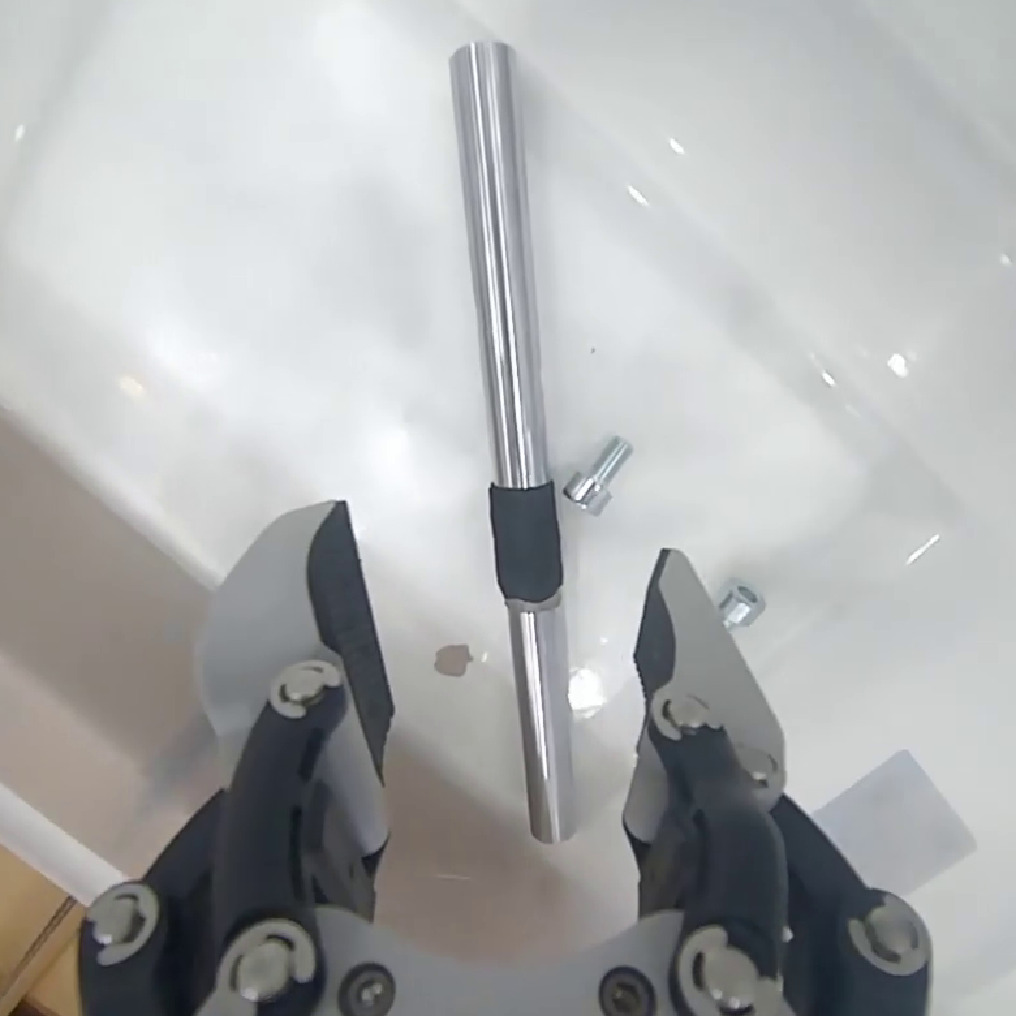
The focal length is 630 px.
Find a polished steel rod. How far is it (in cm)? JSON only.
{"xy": [507, 390], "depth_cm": 16.8}
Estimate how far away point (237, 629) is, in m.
0.104
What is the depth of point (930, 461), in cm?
16.2
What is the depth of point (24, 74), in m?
0.156
